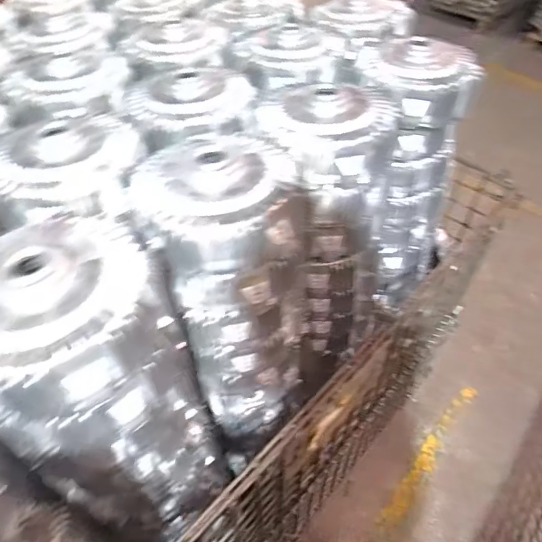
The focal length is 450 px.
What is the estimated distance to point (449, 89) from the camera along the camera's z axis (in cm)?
61.8

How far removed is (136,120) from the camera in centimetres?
58.8

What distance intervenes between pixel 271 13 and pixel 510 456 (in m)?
1.381

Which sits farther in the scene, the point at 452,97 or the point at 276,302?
the point at 452,97

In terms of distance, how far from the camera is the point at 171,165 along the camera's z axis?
48.8cm

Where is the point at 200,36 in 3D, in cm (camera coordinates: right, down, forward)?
(-11.7, -38.7, 74.1)

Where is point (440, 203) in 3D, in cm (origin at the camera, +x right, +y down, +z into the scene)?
(29.7, -11.9, 78.7)

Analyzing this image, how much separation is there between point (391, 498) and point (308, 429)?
85.7 cm

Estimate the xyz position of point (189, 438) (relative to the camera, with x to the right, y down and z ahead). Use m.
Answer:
(-0.105, 0.214, 0.574)

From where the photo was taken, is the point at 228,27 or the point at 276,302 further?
the point at 228,27

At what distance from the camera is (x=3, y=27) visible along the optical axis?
32.14 inches

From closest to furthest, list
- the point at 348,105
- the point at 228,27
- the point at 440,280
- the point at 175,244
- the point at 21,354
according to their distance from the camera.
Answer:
the point at 21,354 < the point at 175,244 < the point at 348,105 < the point at 228,27 < the point at 440,280

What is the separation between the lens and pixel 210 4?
873mm

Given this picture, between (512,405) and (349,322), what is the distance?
3.491 feet

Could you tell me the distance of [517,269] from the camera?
1.687 metres

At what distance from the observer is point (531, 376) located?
157.6cm

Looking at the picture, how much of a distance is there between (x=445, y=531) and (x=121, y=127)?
4.332 feet

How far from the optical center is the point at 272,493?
72.5 centimetres

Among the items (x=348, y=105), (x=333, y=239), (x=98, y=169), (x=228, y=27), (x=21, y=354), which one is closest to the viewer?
(x=21, y=354)

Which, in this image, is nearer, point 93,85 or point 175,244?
point 175,244

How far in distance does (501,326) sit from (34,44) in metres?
1.674

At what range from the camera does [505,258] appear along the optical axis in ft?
5.695

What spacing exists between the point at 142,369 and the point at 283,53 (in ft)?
1.750
